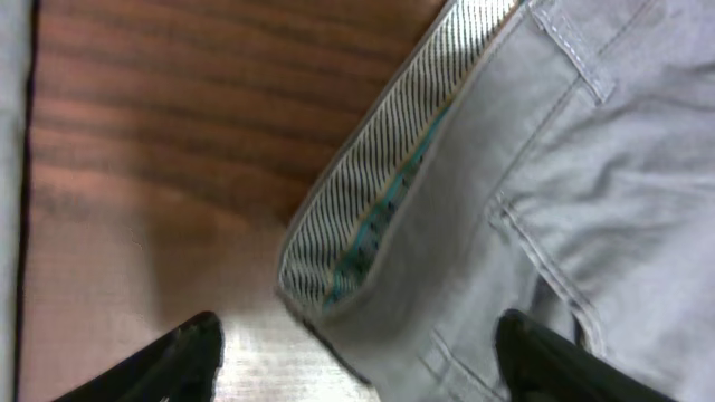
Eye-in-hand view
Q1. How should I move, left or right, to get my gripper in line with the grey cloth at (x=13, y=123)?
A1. left

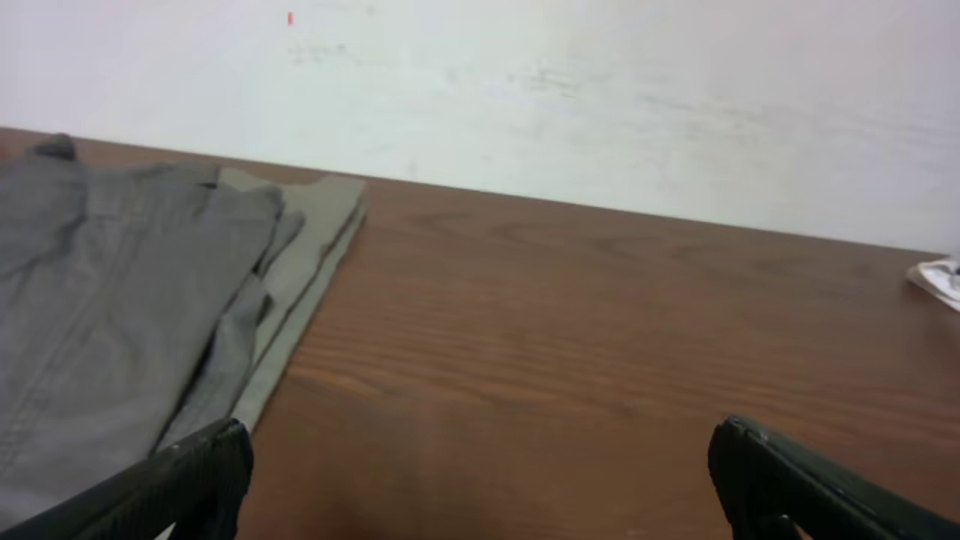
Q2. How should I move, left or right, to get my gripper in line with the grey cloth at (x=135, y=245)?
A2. left

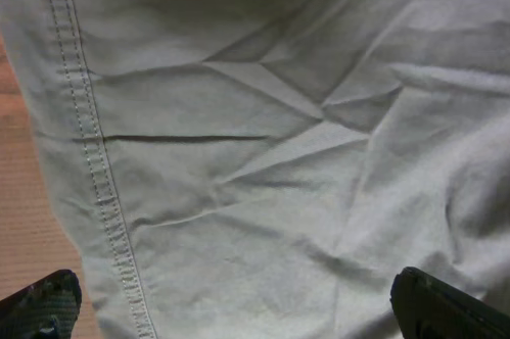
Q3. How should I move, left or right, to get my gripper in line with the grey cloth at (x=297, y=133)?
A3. right

